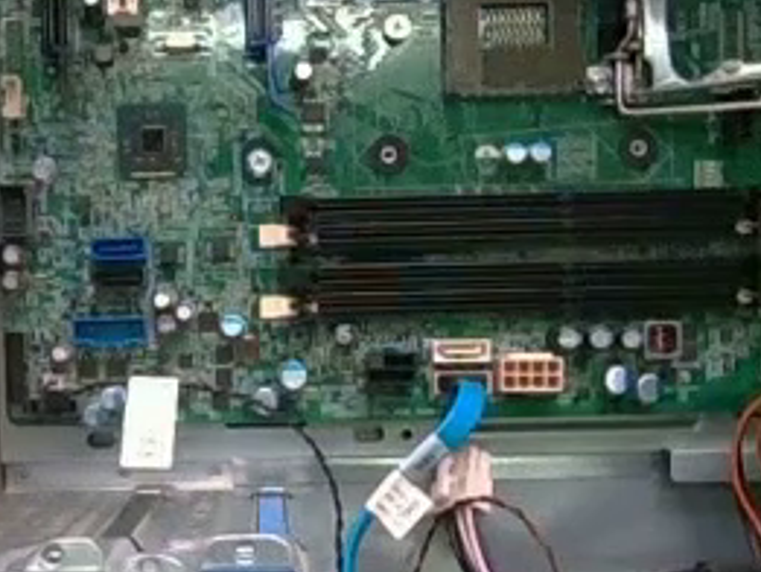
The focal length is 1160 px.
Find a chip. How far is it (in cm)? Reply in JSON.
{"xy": [150, 126], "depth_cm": 34.9}
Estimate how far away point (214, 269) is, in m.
0.350
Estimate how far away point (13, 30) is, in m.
0.351
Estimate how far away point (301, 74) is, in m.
0.338
